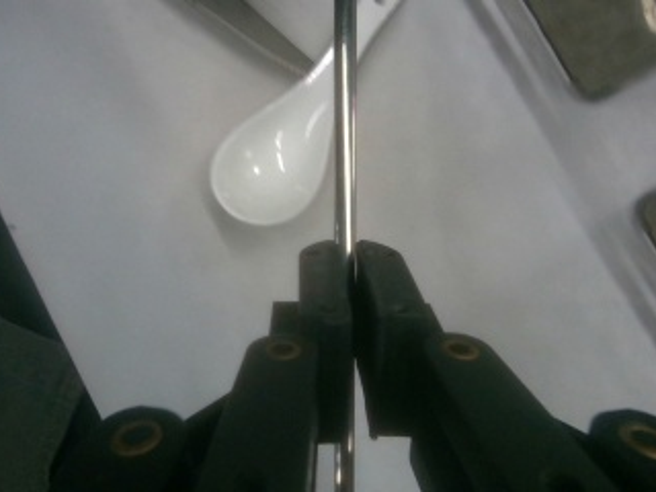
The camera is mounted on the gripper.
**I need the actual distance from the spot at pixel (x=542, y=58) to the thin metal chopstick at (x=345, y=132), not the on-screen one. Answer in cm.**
~15.7 centimeters

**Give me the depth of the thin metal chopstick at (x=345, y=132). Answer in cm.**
About 10.0 centimeters from the camera.

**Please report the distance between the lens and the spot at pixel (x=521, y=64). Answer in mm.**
I'd estimate 208 millimeters.

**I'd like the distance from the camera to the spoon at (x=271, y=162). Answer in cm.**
Maybe 19.2 centimeters.

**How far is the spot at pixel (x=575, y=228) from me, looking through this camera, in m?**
The camera is 0.203 meters from the spot at pixel (x=575, y=228).

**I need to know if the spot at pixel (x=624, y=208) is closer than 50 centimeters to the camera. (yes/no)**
Yes.

